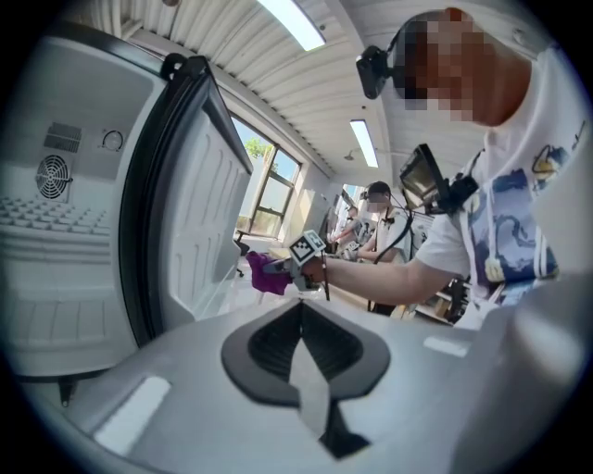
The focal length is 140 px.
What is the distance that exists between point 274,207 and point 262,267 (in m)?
2.923

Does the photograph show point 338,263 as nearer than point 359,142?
Yes

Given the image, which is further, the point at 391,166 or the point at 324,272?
the point at 391,166

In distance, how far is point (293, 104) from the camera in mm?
1678

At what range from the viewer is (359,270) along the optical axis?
13.50 inches

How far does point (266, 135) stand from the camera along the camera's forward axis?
2.398m

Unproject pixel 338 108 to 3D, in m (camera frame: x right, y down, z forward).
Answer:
(0.571, -1.720, 1.526)

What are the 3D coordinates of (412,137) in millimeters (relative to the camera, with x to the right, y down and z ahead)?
(1628, -1349, 1415)

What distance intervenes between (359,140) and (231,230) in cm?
200.6

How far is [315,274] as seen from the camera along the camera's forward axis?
1.197 feet

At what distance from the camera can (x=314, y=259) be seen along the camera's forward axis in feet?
1.196

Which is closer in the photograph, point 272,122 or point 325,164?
point 272,122

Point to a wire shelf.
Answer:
(56, 218)

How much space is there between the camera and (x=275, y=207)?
325.0cm

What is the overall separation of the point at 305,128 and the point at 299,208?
1.674 meters

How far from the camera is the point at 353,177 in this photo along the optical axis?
3.449 meters

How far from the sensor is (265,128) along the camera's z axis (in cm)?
214.4

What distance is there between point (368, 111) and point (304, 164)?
1999mm
